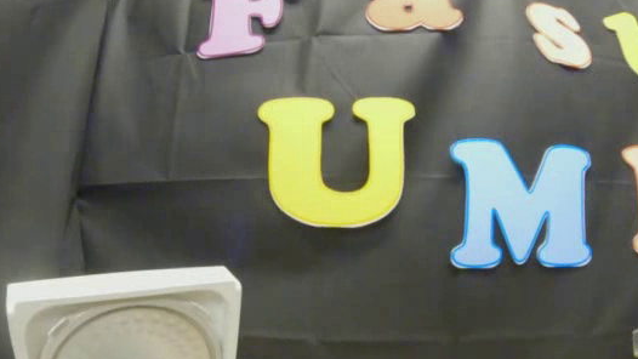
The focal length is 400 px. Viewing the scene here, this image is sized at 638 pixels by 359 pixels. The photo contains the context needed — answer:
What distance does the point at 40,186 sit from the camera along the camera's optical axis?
77.0cm

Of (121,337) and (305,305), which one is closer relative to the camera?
(121,337)

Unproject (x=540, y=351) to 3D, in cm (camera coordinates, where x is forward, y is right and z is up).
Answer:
(73.4, 55.3, -42.7)

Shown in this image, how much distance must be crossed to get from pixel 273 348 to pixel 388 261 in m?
0.357

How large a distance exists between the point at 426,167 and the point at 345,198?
0.199 metres

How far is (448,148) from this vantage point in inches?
33.24

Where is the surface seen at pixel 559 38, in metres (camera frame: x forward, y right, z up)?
(0.830, 0.650, 0.461)

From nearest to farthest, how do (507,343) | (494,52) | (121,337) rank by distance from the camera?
(121,337)
(507,343)
(494,52)

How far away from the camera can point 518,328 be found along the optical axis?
2.476 feet

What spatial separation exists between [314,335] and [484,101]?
740 millimetres

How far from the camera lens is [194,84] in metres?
0.951

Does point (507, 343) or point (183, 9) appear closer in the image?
point (507, 343)

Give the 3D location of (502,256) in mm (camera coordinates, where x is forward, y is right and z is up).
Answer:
(789, 420, -177)

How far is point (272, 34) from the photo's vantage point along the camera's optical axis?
3.155 feet

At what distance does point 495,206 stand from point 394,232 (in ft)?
0.793

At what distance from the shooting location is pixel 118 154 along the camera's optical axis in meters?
0.925

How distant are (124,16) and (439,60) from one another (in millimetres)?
942

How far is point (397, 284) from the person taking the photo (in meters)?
0.814

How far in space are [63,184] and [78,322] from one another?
72.2cm

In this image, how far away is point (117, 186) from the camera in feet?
2.978

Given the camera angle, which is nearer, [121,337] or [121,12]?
[121,337]

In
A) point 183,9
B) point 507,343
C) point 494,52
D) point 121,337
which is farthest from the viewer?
point 183,9

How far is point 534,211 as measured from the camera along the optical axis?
2.580ft
